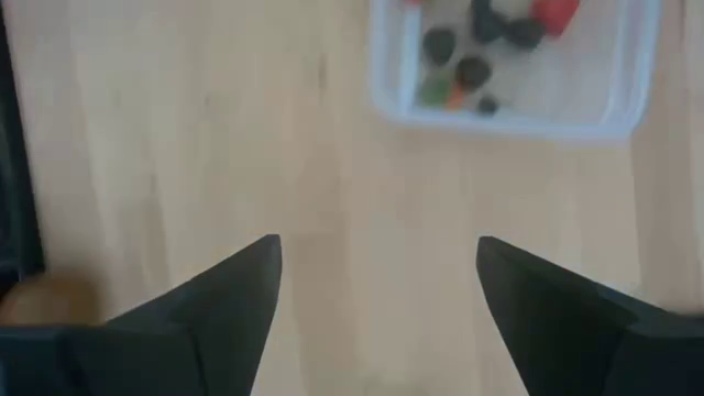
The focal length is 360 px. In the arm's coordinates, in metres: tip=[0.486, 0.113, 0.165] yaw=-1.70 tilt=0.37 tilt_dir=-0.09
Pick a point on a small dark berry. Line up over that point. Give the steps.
Small dark berry: pixel (524, 29)
Where the gripper would land: (369, 224)
Error right in the image: about 0.116 m
Error up in the image: about 0.149 m
Image right, in the arm's axes = (cos(yaw), sin(yaw)) = (cos(-1.70), sin(-1.70)) = (-0.129, -0.992)
Image up, in the arm's axes = (-sin(yaw), cos(yaw)) = (0.992, -0.129)
Move = error right * image right + error up * image up = 0.116 * (-0.129, -0.992) + 0.149 * (0.992, -0.129) = (0.133, -0.134) m
Goal = tip + move = (0.486, 0.113) + (0.133, -0.134) = (0.619, -0.021) m
Length of the move = sqrt(0.133^2 + (-0.134)^2) = 0.189 m
Lined up already (within 0.02 m)? 0.189 >= 0.02, so no
